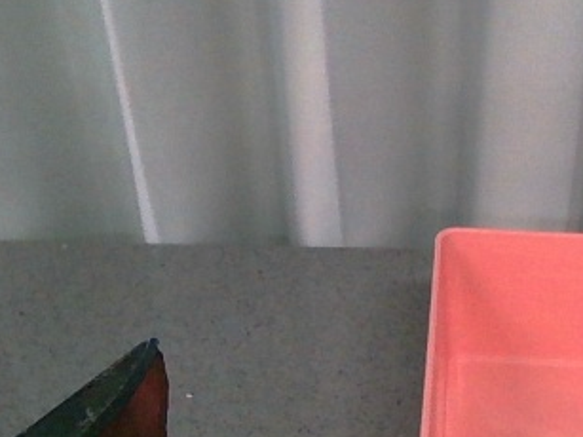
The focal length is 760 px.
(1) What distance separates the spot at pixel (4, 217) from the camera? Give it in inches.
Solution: about 28.7 in
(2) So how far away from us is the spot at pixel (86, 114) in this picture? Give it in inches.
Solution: about 27.0 in
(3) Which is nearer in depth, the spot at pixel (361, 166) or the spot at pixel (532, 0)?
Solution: the spot at pixel (532, 0)
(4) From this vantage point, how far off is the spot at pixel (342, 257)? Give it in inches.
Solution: about 26.0 in
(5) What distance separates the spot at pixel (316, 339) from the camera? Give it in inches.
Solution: about 22.4 in
